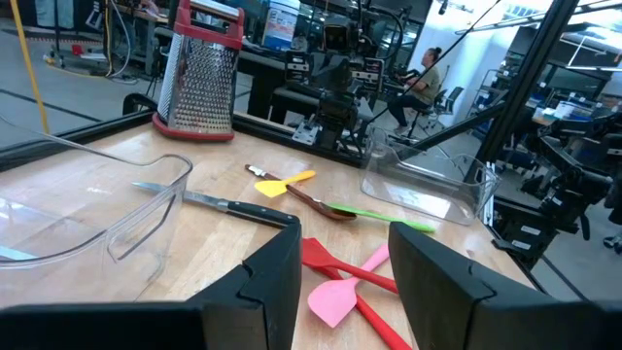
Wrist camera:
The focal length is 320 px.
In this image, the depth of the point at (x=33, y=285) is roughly 24.6 centimeters.
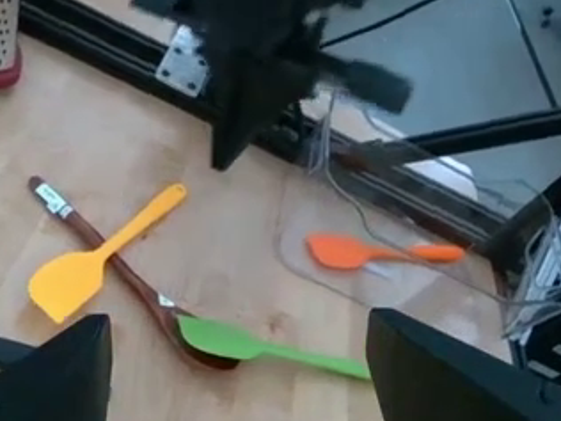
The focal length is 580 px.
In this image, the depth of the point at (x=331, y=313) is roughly 52.2 centimeters.
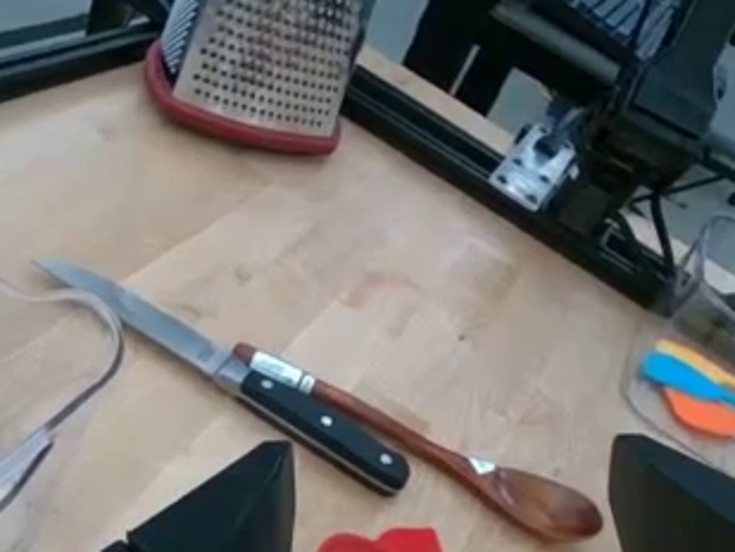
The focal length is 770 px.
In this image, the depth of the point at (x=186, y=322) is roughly 42.7 centimeters.
